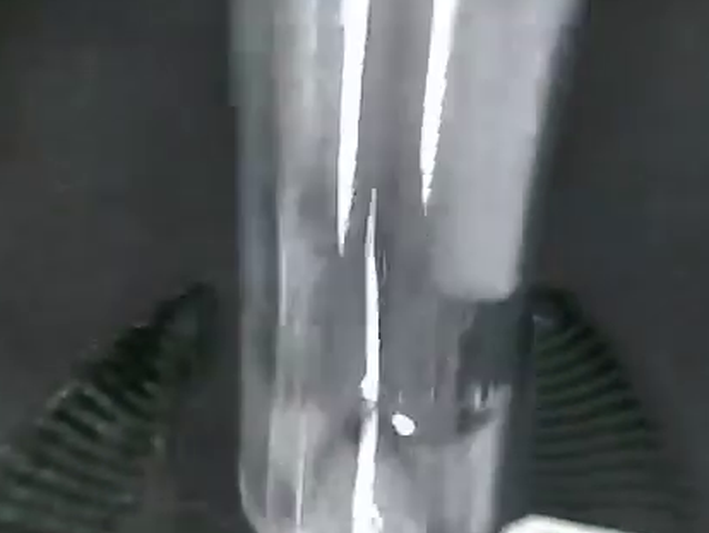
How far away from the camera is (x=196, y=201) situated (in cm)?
13.5

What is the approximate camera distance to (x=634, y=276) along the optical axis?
146 millimetres

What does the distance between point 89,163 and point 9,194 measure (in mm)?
15

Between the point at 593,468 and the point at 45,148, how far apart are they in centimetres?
9.8

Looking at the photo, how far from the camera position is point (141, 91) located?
12.7 centimetres

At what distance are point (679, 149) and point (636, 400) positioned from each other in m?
0.06

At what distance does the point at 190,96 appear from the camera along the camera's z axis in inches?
5.05

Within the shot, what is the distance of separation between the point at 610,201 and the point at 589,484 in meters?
0.06

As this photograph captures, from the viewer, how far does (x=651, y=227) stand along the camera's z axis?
14.3 cm

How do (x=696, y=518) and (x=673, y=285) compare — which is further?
(x=673, y=285)

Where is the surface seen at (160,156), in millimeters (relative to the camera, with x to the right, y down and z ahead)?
(-34, -19, 131)

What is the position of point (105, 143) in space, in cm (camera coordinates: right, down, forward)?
(-4.3, -2.1, 13.0)

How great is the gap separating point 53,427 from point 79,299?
0.156ft

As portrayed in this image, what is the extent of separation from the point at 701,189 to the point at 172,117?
94 millimetres

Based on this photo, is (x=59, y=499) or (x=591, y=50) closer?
(x=59, y=499)

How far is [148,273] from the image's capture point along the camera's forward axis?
13.9 centimetres

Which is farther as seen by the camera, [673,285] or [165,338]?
[673,285]

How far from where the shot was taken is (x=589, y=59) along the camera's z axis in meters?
0.13

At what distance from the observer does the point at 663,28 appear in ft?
0.43

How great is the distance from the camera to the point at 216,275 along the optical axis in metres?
0.14

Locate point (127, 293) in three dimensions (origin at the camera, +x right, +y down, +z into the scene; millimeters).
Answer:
(-41, 5, 140)
